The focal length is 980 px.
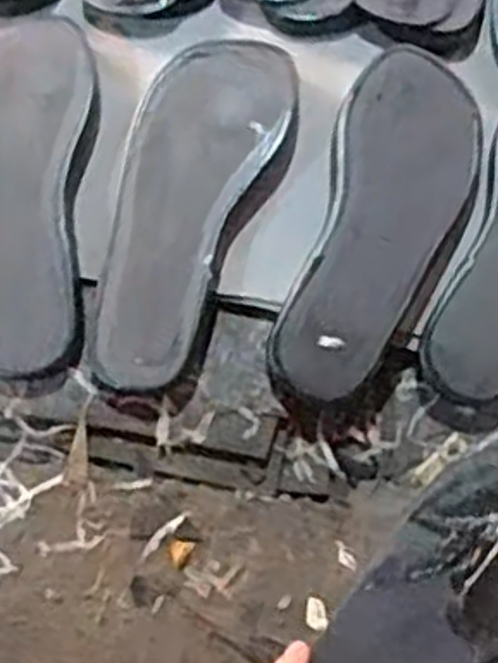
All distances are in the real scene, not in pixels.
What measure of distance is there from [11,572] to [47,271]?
7.03 inches

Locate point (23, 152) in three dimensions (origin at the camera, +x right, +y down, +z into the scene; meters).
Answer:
(-0.136, -0.109, 0.601)

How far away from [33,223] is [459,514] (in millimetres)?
304

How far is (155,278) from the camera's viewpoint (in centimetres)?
58.0

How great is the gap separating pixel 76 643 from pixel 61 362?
163 millimetres

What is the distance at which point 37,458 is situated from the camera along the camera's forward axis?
0.60 meters

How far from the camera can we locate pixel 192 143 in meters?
0.60

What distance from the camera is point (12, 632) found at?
1.895ft

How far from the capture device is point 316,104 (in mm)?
609

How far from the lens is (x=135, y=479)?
59.0cm

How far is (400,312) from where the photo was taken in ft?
1.91

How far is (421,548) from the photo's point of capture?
554mm

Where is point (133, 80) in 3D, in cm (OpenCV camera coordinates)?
(-7.4, -16.3, 63.7)

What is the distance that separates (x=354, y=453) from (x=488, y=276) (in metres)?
0.14

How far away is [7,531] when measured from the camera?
59.0cm

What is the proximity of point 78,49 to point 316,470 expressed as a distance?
29.9cm

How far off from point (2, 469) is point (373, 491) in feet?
0.73

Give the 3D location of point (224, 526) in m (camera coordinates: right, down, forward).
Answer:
(-0.014, 0.115, 0.580)
